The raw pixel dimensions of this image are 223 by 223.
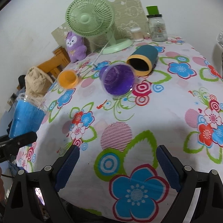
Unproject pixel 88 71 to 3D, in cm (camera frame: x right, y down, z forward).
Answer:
(-9.5, -16.4, 40.0)

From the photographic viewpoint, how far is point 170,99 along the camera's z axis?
0.180 metres

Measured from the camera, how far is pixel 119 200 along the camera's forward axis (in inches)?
4.34

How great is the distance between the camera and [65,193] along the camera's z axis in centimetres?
14.1

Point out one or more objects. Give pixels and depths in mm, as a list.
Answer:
- flowered tablecloth (152, 120): 170 mm

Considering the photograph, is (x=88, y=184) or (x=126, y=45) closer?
(x=88, y=184)

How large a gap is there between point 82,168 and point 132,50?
0.441m

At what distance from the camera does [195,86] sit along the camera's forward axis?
0.171 m

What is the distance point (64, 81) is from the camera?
356mm

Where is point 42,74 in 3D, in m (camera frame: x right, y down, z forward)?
(-0.602, -0.324, 0.736)

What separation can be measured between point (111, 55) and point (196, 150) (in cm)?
45.4

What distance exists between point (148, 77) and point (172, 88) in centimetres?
7.0

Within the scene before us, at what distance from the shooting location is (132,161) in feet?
0.464

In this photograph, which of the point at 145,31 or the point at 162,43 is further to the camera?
the point at 145,31

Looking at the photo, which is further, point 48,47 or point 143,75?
point 48,47

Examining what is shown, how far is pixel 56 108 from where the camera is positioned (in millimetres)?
322

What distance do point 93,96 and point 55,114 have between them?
0.145m

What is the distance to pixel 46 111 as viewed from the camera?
35.1cm
